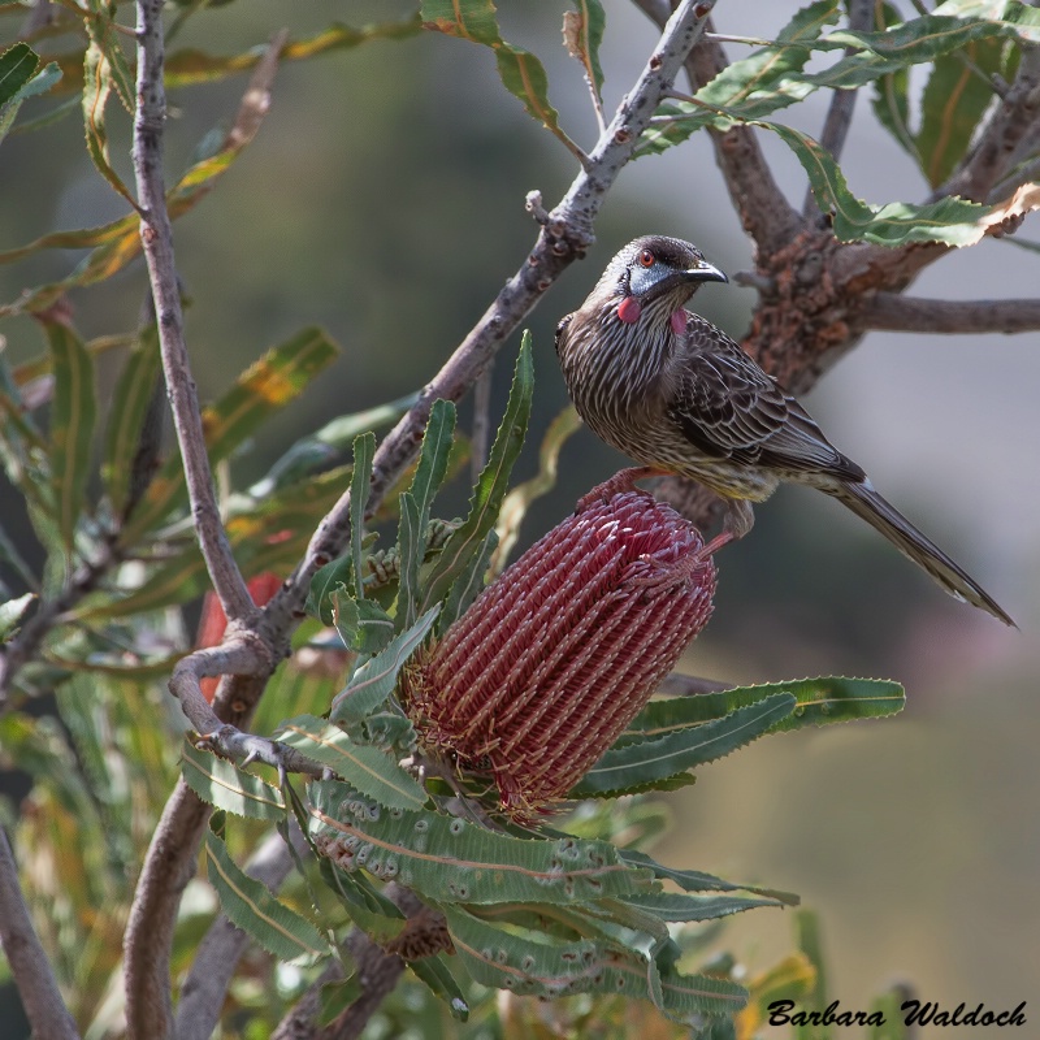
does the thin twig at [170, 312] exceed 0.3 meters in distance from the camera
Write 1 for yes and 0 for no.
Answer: 1
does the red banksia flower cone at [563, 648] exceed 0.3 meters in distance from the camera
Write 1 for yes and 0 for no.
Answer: 1
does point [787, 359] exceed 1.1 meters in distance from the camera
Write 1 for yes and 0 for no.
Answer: 0
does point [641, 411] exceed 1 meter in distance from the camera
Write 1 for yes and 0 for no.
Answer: 0
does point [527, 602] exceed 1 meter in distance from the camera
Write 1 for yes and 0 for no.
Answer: 0
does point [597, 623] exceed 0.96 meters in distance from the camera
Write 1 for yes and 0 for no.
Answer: 0
